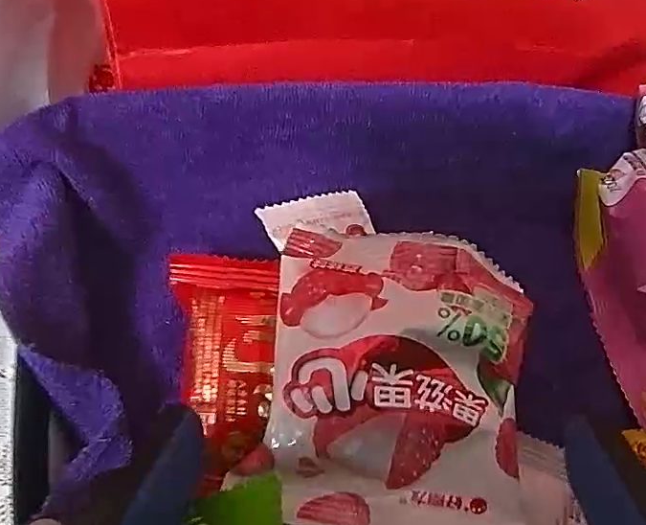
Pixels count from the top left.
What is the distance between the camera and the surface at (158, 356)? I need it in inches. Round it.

7 inches

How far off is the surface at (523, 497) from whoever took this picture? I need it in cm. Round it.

12 centimetres

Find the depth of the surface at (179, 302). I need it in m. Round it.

0.17 metres

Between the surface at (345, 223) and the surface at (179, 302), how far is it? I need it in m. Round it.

0.05 metres

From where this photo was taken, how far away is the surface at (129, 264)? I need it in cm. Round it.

18 centimetres

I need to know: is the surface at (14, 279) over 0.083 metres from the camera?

yes

